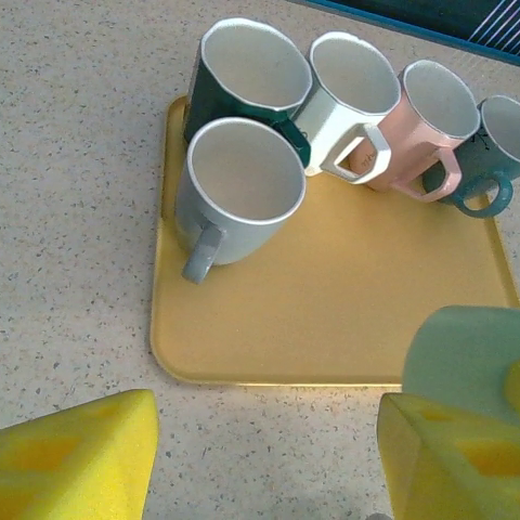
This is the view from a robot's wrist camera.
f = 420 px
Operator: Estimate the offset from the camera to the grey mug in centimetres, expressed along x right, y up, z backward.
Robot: -1.4, 4.3, -28.6
